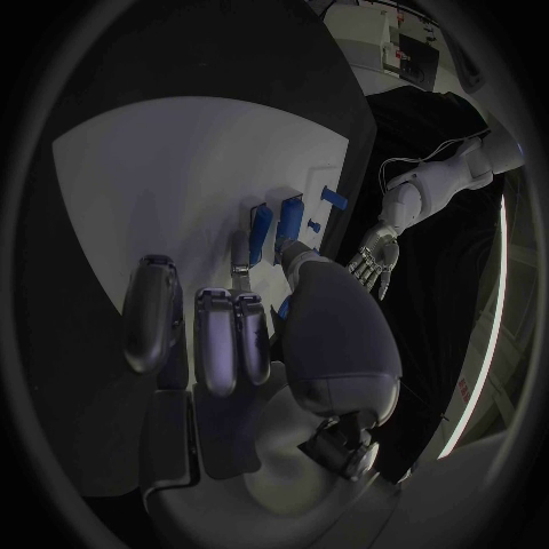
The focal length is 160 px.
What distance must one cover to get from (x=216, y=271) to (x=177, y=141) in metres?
0.095

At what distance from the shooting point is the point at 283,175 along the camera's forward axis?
154mm

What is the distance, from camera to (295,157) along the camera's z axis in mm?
156

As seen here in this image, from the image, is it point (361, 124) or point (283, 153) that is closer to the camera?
point (283, 153)

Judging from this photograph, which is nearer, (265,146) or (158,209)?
(158,209)

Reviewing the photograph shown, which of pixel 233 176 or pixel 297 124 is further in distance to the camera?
pixel 297 124

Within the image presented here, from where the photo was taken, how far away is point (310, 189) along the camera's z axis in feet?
0.674

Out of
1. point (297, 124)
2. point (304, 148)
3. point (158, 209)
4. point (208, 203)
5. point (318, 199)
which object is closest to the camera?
point (158, 209)

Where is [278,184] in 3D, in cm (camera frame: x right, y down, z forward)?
(0.9, -7.7, 15.6)

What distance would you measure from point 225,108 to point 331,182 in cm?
24.1

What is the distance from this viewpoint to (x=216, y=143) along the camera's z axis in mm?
86

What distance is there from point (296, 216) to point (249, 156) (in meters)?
0.067

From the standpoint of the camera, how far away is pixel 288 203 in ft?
0.482

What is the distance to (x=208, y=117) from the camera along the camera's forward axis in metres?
0.073

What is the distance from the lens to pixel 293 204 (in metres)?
0.149

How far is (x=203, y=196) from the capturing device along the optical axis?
97 mm

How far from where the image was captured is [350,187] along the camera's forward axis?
1.389 ft

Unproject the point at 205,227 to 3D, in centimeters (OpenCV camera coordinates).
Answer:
(-5.0, -2.9, 11.0)

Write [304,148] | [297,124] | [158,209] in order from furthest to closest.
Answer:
[304,148]
[297,124]
[158,209]

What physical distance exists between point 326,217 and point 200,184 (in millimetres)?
315

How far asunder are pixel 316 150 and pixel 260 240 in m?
0.142

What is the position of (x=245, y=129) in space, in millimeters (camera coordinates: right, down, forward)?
(-19, -88, 97)

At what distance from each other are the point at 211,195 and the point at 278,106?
0.090 meters
